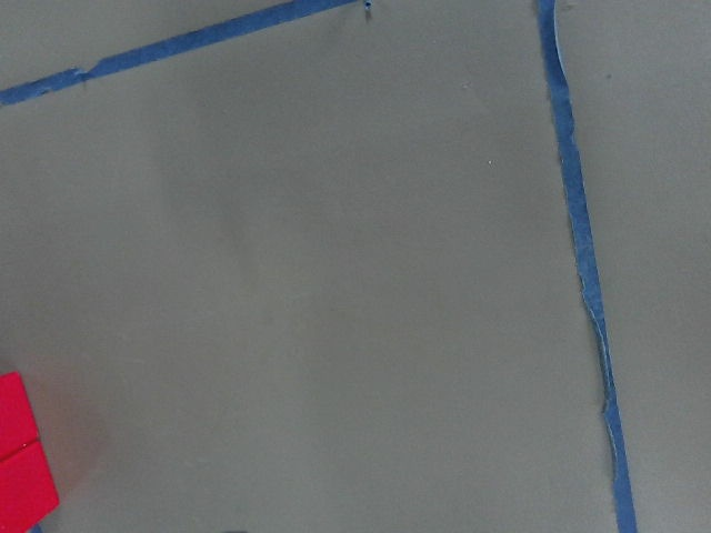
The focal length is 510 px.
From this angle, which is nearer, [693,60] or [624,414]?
[693,60]

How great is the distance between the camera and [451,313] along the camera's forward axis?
0.979 ft

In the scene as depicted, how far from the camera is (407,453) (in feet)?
1.03

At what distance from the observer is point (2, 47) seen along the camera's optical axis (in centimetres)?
32.5

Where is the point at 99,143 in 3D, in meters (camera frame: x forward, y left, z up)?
(0.322, 0.162, 0.076)

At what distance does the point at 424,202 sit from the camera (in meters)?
0.29

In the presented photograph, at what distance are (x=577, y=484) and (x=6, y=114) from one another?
42.3cm

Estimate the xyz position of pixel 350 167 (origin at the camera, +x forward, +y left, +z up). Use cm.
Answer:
(29.7, 0.4, 5.7)

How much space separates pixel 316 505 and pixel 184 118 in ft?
0.84

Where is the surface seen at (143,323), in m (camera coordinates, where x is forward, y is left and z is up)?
(0.335, 0.139, -0.038)

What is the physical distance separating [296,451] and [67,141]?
24.5 cm

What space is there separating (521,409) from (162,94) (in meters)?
0.28

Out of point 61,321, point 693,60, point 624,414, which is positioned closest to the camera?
point 693,60

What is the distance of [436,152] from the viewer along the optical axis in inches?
11.31

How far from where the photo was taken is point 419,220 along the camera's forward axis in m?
0.29

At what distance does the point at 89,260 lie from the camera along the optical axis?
0.34 metres

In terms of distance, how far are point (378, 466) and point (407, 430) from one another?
0.102 feet

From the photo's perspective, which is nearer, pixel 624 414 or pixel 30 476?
pixel 624 414

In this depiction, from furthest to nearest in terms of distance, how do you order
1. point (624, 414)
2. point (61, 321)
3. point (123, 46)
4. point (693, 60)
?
point (61, 321), point (123, 46), point (624, 414), point (693, 60)

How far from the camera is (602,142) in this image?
0.891 feet

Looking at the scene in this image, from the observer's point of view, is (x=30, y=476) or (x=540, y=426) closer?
(x=540, y=426)

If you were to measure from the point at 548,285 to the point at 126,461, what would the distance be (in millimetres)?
300

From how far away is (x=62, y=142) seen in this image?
327 millimetres
